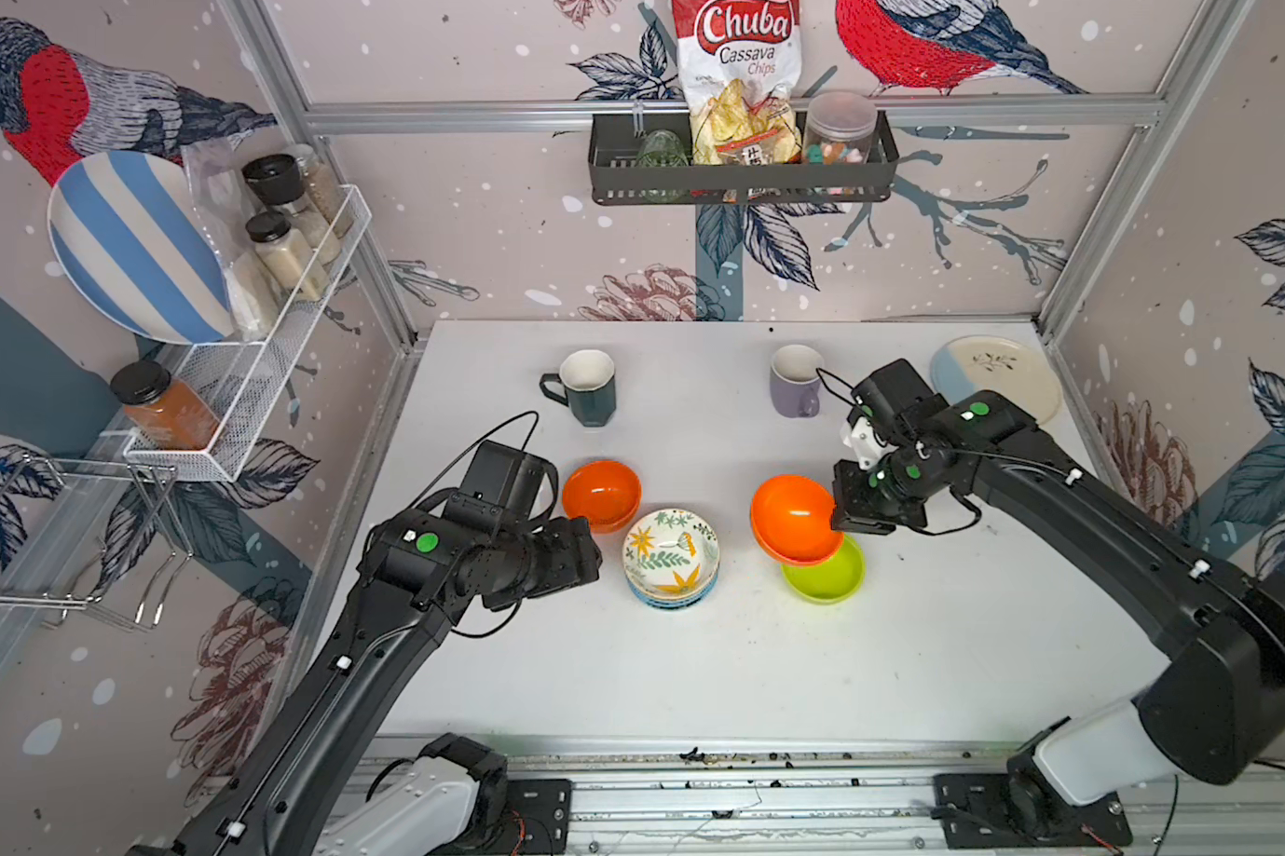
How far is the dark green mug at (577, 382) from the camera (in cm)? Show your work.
Endpoints: (577, 348), (577, 417)
Real size ≈ 10.7 cm
Apparent size = 417 - 348 = 69 px
Focal length ≈ 680 px
Depth = focal length * real size / apparent size = 680 * 10.7 / 69 = 105.4 cm
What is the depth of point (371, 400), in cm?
118.5
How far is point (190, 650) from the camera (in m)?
0.775
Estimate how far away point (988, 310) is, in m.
1.278
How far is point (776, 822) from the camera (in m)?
0.753
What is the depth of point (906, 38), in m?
0.908
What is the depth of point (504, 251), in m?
1.170
